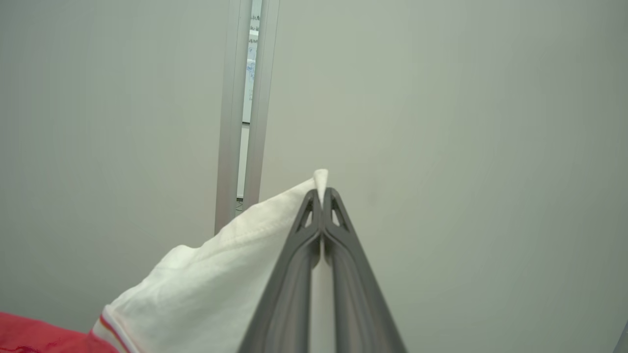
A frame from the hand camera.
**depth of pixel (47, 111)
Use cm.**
43.9 cm

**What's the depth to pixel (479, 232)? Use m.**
0.546 m

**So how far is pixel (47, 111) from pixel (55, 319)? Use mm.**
458 mm

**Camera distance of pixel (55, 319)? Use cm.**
50.4 cm

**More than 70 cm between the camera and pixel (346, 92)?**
No

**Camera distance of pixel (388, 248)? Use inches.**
21.4 in

